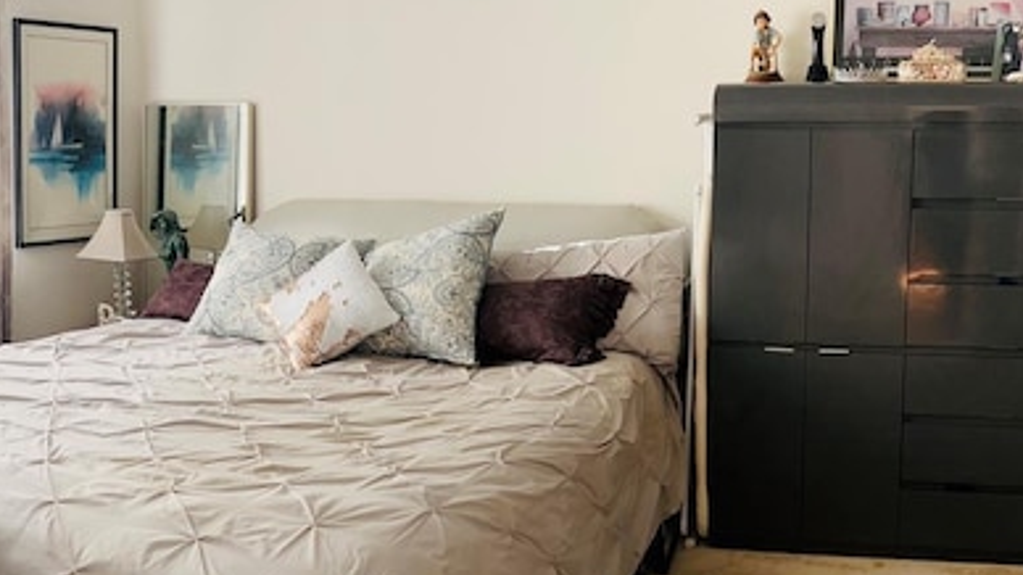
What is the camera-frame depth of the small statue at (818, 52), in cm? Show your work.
Edge pixels: (817, 12), (817, 83)
Physical size across the line of sight ≈ 23.3 cm
Size in pixels = 83 - 12 = 71 px
Focal length ≈ 1140 px
Depth = focal length × physical size / size in pixels = 1140 × 23.3 / 71 = 374.1 cm
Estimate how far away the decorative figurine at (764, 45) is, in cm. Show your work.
Edge pixels: (764, 8), (764, 82)
Physical size across the line of sight ≈ 24.1 cm
Size in pixels = 82 - 8 = 74 px
Depth = focal length × physical size / size in pixels = 1140 × 24.1 / 74 = 371.3 cm
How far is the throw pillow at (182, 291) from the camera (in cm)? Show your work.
Edge pixels: (143, 315), (212, 266)
Physical size across the line of sight ≈ 31.5 cm
Size in pixels = √((212 - 143)² + (315 - 266)²) = 85 px
Depth = focal length × physical size / size in pixels = 1140 × 31.5 / 85 = 422.5 cm
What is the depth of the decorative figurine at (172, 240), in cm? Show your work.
Edge pixels: (159, 209), (181, 263)
Physical size across the line of sight ≈ 24.7 cm
Size in pixels = √((181 - 159)² + (263 - 209)²) = 58 px
Depth = focal length × physical size / size in pixels = 1140 × 24.7 / 58 = 485.5 cm
